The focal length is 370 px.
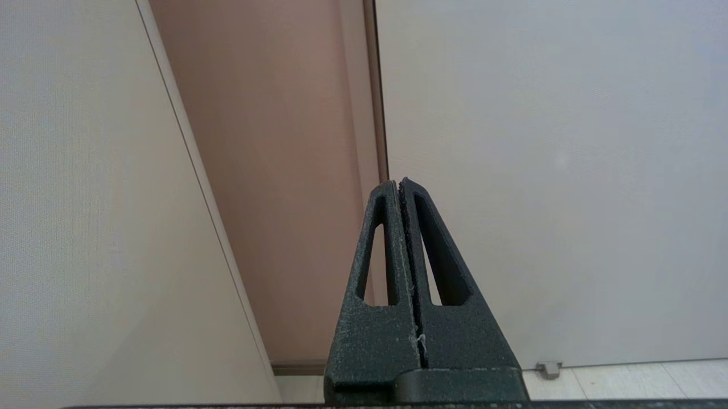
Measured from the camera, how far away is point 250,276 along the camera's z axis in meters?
0.768

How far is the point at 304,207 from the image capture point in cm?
67.6

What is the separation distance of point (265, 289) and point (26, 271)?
0.523 m

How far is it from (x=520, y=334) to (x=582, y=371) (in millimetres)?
175

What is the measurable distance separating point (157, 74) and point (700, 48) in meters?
0.712

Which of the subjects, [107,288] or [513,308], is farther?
[513,308]

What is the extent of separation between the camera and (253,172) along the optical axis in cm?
65.0

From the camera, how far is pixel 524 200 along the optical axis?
62.0 centimetres

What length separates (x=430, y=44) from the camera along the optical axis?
1.687ft

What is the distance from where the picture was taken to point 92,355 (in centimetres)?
32.7

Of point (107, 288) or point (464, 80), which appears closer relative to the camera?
point (107, 288)

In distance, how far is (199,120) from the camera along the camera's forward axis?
0.610m

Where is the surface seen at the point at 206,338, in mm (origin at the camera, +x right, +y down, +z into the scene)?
(-218, 179, 509)

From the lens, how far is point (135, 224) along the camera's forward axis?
15.46 inches

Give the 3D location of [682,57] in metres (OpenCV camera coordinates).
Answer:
(0.436, -0.208, 0.499)

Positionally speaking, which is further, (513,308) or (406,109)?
(513,308)

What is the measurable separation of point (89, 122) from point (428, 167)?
17.59 inches

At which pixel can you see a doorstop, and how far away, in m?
(549,369), 0.782 m
